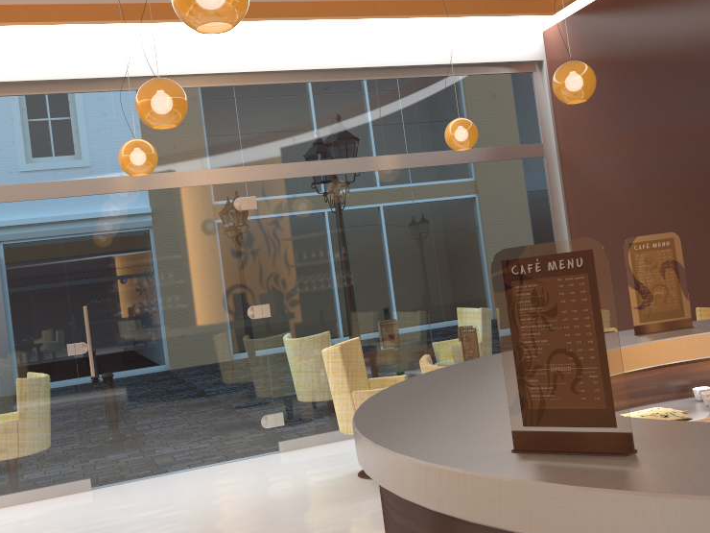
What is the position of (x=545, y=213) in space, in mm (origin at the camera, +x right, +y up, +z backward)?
(1989, 551, -8832)

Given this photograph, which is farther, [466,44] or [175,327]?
[466,44]

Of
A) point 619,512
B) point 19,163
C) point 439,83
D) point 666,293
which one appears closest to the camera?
point 619,512

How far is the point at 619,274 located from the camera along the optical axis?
8097 mm

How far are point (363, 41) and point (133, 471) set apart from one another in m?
4.48

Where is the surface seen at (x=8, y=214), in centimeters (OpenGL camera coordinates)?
(-291, 44, -720)

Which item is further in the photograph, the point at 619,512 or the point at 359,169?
the point at 359,169

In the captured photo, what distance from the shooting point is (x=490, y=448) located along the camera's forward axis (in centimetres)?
180

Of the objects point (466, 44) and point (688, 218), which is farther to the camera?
point (466, 44)

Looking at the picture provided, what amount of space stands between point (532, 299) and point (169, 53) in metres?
6.53

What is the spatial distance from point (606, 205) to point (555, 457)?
6.89 metres

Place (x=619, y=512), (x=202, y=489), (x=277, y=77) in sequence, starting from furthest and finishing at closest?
(x=277, y=77) → (x=202, y=489) → (x=619, y=512)

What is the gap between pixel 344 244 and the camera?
26.6 ft

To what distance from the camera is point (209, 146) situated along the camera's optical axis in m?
7.76

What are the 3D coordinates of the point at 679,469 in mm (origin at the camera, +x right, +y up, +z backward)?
(554, -345, -1447)

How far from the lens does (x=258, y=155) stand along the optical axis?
7.90 metres

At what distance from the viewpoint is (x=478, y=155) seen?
339 inches

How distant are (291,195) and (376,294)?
1252 mm

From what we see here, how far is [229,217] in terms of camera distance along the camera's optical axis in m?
7.79

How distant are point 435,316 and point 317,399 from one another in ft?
4.68

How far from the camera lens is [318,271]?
8023 mm

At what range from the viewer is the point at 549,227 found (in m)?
8.84

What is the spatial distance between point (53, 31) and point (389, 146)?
10.5 feet
